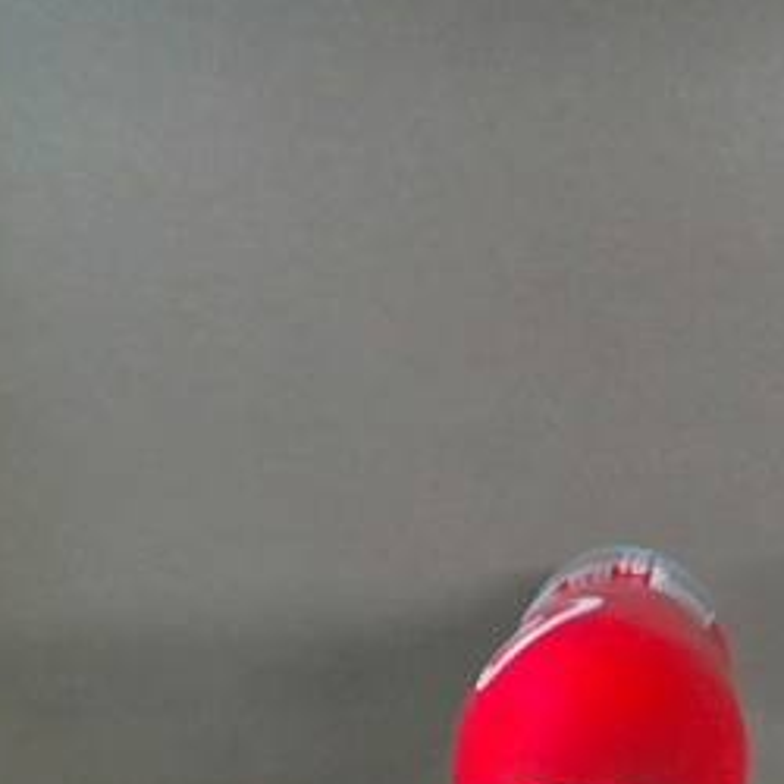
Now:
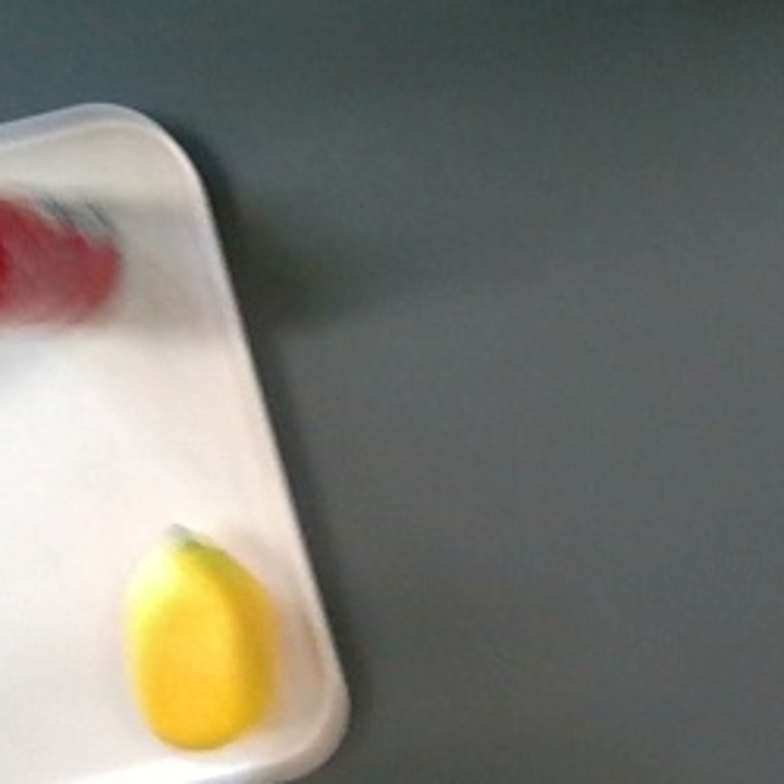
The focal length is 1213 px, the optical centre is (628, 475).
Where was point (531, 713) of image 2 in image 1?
[135, 642]
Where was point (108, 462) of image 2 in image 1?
out of view
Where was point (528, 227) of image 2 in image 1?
[201, 23]
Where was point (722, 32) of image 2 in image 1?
out of view
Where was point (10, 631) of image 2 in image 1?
out of view
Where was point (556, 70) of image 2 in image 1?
out of view
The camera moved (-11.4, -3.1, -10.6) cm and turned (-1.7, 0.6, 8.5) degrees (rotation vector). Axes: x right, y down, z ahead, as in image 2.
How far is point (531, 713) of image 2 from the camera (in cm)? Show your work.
In image 1: (135, 642)
Lens distortion: small
Without the rotation = (135, 642) rotated by (1.7, -0.6, -8.5) degrees = (150, 678)
Shift in x = 150 − 531 = -381 px
Pixels from centre = 150 − 628 = -478 px
Depth = (focal length × move right − pixels from centre × move ahead) / shift = (1213 × (-11.4) − (-478) × (-10.6)) / (-381) = (-13828.2 − 5066.8) / (-381) = -18895 / (-381) = 49.6 cm
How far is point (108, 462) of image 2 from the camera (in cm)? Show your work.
In image 1: out of view, so can't triangulate
Estimated depth ≈ 47.1 cm
